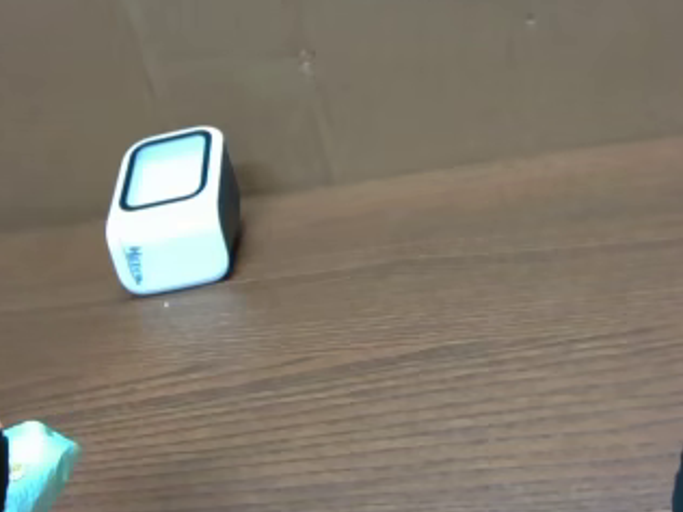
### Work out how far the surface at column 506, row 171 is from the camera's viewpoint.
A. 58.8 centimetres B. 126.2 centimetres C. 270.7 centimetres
A. 58.8 centimetres

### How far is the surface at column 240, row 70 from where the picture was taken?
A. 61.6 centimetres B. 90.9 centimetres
A. 61.6 centimetres

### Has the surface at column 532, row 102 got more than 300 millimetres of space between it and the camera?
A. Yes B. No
A. Yes

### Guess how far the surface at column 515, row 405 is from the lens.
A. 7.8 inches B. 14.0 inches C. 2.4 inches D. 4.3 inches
B. 14.0 inches

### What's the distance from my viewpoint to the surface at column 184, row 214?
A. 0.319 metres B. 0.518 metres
B. 0.518 metres

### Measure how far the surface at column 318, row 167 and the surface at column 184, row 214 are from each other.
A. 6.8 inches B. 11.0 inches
A. 6.8 inches

